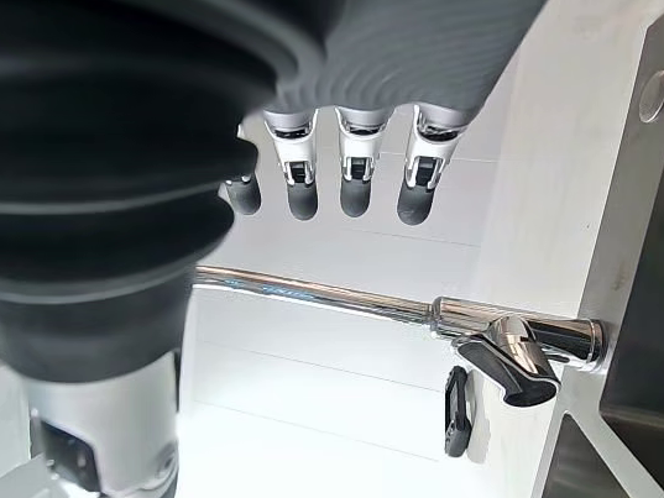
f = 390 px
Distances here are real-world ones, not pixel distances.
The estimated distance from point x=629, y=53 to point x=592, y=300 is 239 millimeters.
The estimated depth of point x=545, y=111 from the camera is 625 millimeters.
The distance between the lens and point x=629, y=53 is 380 millimeters.
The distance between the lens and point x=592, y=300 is 345 millimeters.
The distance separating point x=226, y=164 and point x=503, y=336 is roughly 325 millimeters.
